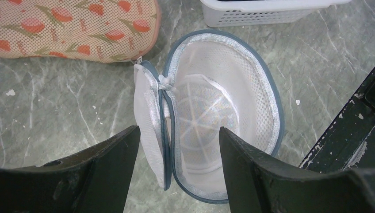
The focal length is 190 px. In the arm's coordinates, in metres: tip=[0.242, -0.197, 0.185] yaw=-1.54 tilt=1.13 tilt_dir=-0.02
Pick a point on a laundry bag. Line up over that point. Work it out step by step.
Laundry bag: at (230, 111)
Where the gripper would land: (177, 133)
Offset right in the picture ≈ 0.100 m
Offset up in the picture ≈ 0.057 m
Picture right, in the arm's axes = (cos(yaw), sin(yaw)) = (cos(-1.54), sin(-1.54)) = (0.031, -1.000)
Picture up, in the arm's axes = (-sin(yaw), cos(yaw)) = (1.000, 0.031)
Move = offset right * picture right + offset up * picture up = 0.100 * (0.031, -1.000) + 0.057 * (1.000, 0.031) = (0.060, -0.098) m
New position = tip + move = (0.242, -0.197) + (0.060, -0.098) = (0.302, -0.295) m
Length of the move = sqrt(0.060^2 + (-0.098)^2) = 0.115 m
Lined up before the move (within 0.02 m)? 0.115 >= 0.02, so no
